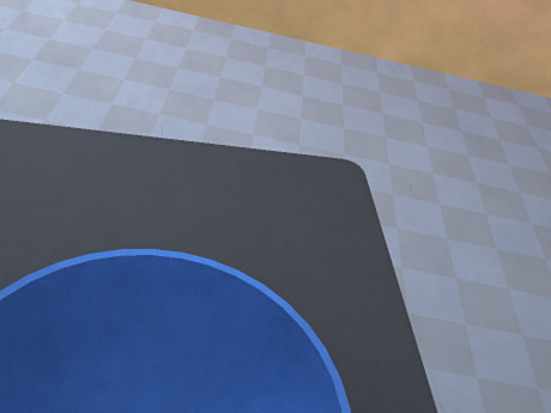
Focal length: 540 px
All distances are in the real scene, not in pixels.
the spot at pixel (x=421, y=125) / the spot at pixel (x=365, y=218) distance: 0.125 m
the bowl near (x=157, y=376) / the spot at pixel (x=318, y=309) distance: 0.085 m
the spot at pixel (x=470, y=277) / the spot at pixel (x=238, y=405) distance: 0.158 m
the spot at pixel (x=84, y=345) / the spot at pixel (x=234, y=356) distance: 0.057 m
